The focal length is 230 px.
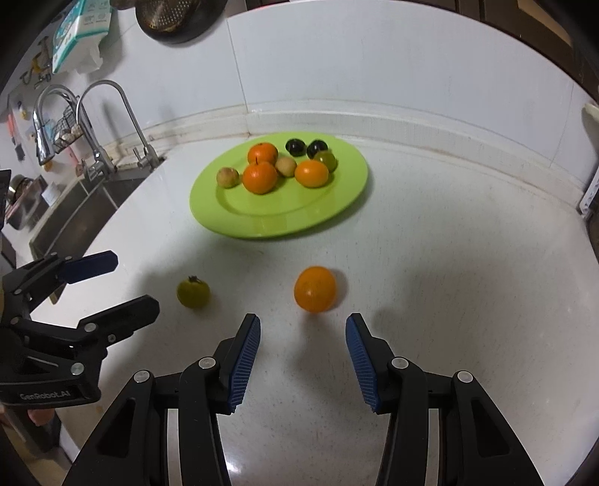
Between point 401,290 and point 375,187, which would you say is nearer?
point 401,290

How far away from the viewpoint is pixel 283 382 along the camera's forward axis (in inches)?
5.65

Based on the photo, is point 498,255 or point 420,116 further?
point 420,116

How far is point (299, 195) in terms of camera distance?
0.250 m

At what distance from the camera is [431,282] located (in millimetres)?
176

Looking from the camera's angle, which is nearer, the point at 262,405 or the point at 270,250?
the point at 262,405

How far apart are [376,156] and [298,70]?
0.189m

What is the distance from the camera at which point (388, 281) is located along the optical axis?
18.2 centimetres

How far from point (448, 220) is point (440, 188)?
0.190 feet

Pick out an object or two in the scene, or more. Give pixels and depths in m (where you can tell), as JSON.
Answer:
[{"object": "sink", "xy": [71, 221]}, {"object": "lime-green plate", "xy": [232, 221], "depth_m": 0.226}, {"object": "dark pan", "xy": [175, 18]}, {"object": "loose green fruit", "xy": [192, 293], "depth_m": 0.170}, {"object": "loose orange", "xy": [314, 289], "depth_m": 0.157}]

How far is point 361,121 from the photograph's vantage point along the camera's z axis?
1.025 feet

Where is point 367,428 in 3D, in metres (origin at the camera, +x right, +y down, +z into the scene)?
(0.042, 0.113, 0.117)

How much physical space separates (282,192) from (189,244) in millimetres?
120

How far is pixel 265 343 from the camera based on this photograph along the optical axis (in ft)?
0.532

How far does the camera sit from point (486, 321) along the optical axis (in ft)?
0.475

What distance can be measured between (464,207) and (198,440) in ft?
1.012

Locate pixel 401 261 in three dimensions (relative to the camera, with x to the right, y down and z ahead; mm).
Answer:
(87, 4, 192)

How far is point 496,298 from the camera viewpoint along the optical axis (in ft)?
0.507
